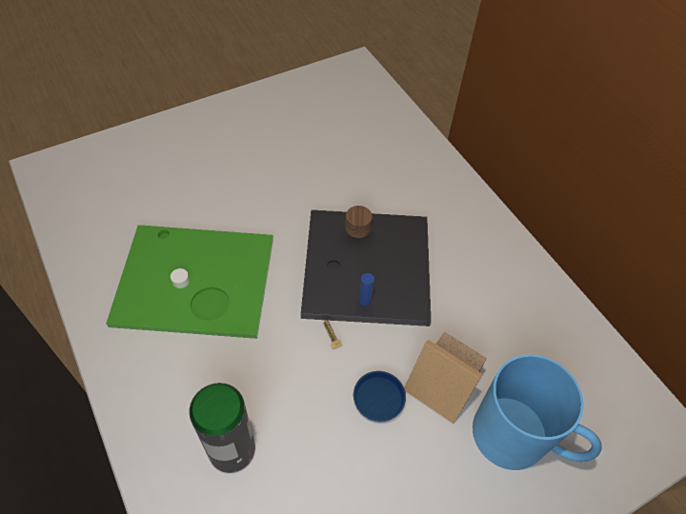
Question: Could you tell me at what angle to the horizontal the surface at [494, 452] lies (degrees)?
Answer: 89°.

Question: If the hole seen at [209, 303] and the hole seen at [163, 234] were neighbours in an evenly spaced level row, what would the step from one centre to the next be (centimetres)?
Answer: 13.4 cm.

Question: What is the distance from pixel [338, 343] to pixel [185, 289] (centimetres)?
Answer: 21.4 cm.

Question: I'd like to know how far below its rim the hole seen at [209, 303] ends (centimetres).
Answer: 0.6 cm.

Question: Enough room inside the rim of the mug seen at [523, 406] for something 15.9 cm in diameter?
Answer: No.

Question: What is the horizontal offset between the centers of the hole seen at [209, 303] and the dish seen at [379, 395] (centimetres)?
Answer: 24.8 cm.

